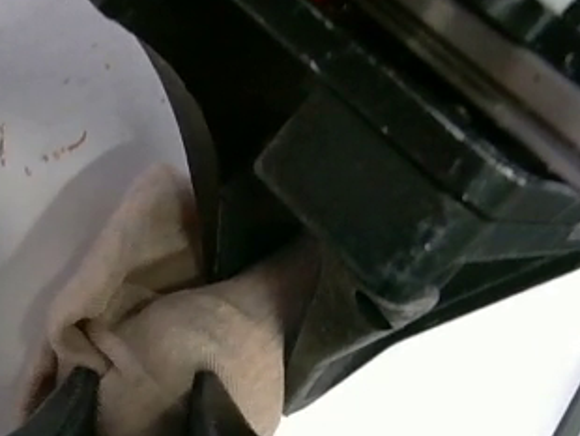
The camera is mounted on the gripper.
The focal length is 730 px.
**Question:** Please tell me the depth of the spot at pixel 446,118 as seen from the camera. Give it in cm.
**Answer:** 6.8 centimetres

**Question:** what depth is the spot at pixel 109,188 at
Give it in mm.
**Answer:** 171 millimetres

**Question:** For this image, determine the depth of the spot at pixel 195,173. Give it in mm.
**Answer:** 141 millimetres

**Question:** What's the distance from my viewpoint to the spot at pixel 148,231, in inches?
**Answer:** 6.2 inches

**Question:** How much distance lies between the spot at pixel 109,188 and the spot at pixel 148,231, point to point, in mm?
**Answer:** 21 millimetres

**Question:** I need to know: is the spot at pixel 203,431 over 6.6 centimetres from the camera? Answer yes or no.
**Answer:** Yes

